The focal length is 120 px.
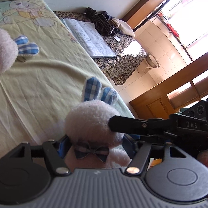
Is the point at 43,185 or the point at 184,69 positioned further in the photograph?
the point at 184,69

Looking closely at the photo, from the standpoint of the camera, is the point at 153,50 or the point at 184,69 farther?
the point at 153,50

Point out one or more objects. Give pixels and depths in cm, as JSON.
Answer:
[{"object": "white plush bunny", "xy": [93, 126], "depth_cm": 12.6}, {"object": "open notebook", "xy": [91, 40], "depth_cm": 53.1}]

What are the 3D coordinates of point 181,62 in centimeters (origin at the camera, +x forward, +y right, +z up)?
(186.6, 147.9, 79.4)

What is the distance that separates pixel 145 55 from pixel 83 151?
1030 millimetres

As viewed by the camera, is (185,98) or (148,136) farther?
(185,98)

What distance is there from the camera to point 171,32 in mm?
1624

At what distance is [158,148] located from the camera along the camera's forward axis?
88 millimetres

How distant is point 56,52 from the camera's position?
0.23m

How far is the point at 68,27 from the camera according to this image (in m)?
0.47

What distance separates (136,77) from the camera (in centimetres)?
202.3

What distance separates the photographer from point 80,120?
12.2cm

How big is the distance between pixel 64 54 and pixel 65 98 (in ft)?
0.36

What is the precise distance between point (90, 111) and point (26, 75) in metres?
0.14

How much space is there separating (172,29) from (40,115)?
2.31 metres

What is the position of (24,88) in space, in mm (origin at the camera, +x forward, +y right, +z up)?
(164, -129, 25)

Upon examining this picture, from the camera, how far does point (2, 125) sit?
0.402 feet

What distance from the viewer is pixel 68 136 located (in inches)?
4.69
